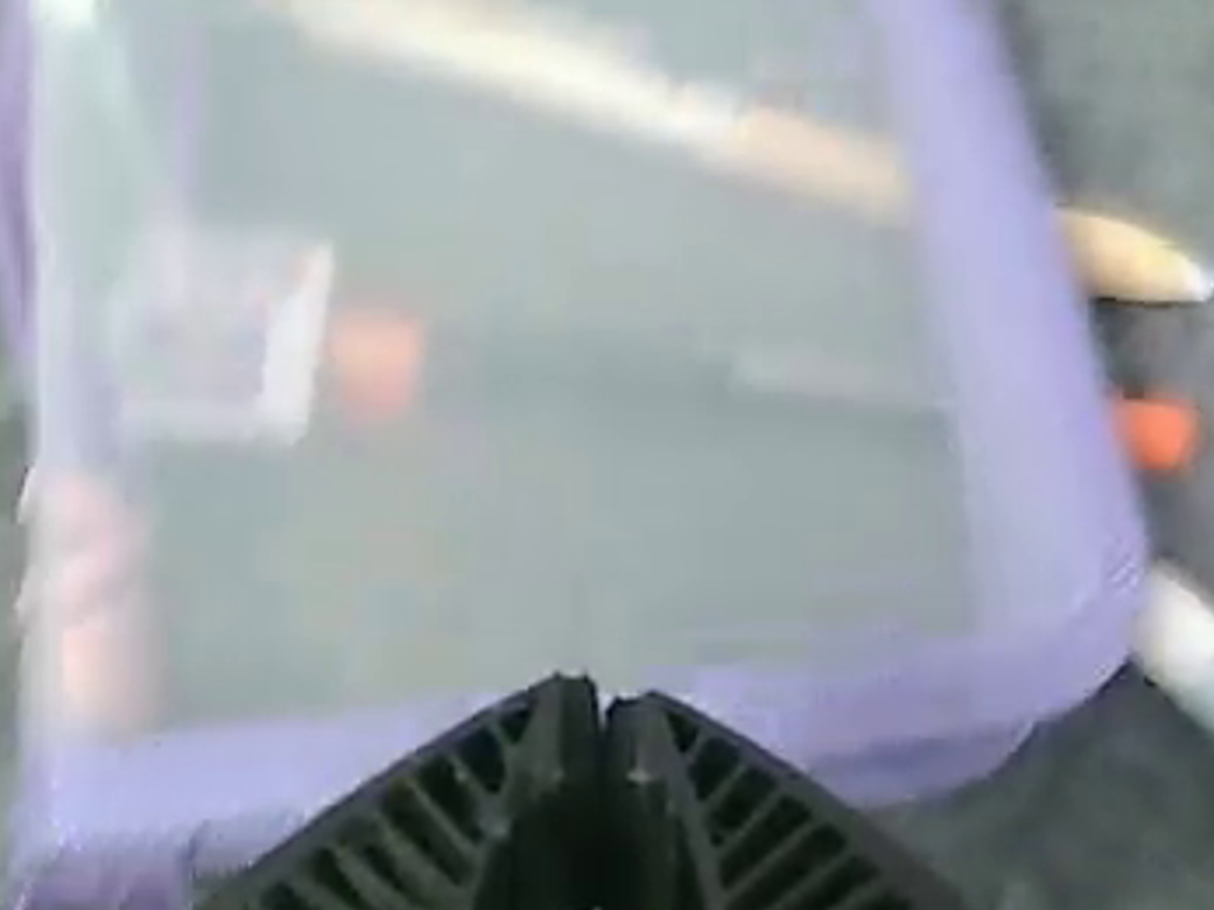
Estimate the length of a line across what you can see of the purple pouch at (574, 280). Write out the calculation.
Actual size ≈ 14.8 cm
Endpoints: (3, 301), (1065, 262)
Size in the image = √((1065 - 3)² + (301 - 262)²) = 1063 px
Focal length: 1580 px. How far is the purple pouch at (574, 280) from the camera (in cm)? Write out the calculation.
Distance from the camera = focal length × actual size / size in the image = 1580 × 14.8 / 1063 = 22.0 cm
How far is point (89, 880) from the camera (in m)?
0.19
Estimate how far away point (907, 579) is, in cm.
20.3
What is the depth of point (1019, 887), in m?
0.19
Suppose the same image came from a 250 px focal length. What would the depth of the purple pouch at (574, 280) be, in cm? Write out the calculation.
Distance from the camera = focal length × actual size / size in the image = 250 × 14.8 / 1063 = 3.5 cm
